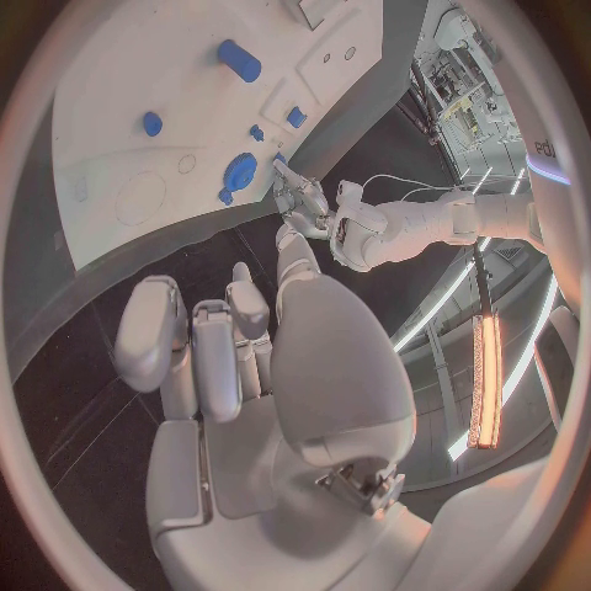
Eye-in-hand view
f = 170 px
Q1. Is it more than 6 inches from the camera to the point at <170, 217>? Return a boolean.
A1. true

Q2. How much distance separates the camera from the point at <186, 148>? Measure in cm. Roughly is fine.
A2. The point at <186, 148> sits about 13 centimeters away.

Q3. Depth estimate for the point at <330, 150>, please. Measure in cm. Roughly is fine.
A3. Estimated at 46 centimeters.

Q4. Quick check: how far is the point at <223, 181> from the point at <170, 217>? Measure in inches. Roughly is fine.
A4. Close to 4 inches.

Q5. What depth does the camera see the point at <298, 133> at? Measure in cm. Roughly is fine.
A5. Approximately 26 centimeters.

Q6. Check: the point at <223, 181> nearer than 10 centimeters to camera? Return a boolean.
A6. false

